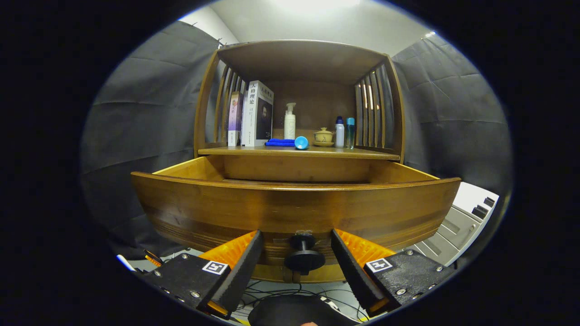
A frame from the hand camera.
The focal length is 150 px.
far object point (364,83) vs point (371,155):
point (364,83)
point (329,161) to point (387,146) dist:
21 cm
pixel of the drawer knob:
(303,259)
white pump bottle pixel:
(290,121)
direct distance point (339,94)–the lidded ceramic cup seen at (323,136):
30 cm
